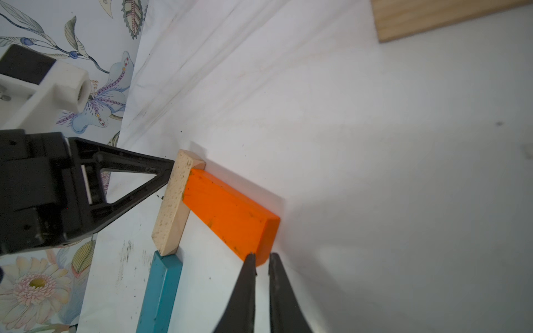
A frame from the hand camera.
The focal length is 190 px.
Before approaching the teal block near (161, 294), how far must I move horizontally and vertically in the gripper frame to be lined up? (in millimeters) 83 mm to the left; 75 mm down
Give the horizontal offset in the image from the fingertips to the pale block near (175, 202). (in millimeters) 75 mm to the left
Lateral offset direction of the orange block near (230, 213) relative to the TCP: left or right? Left
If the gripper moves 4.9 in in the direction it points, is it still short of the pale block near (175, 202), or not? Nope
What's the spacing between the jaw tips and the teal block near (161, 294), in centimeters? 12 cm
